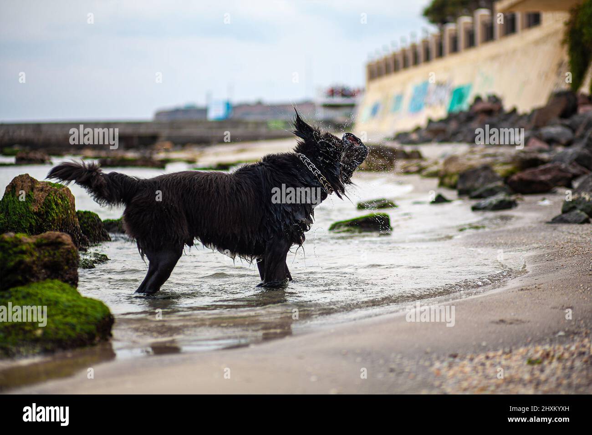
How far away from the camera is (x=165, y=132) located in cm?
5053

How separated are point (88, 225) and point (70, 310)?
189 inches

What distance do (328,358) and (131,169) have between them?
18.0 m

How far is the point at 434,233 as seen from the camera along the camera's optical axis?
9250 mm

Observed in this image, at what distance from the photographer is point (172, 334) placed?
430 centimetres

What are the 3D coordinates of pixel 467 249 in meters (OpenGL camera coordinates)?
(2.19, -0.40, -7.72)

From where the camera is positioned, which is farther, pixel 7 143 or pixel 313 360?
pixel 7 143

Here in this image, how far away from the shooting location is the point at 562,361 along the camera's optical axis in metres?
3.34

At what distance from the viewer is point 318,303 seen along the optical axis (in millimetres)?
5281

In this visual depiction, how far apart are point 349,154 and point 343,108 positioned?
201 feet

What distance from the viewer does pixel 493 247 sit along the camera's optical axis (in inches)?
301

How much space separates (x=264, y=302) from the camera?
534 centimetres

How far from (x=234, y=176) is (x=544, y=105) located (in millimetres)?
20712

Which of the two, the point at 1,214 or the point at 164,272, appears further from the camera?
the point at 1,214

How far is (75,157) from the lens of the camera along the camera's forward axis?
30484 mm

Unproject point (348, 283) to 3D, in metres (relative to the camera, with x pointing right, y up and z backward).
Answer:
(0.53, -0.66, -6.12)

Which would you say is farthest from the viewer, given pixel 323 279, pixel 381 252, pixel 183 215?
pixel 381 252

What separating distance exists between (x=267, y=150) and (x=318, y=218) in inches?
800

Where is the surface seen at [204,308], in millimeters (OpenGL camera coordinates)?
(-779, -775, -5176)

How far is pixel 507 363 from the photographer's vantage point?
339 cm

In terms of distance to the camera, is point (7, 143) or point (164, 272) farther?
point (7, 143)
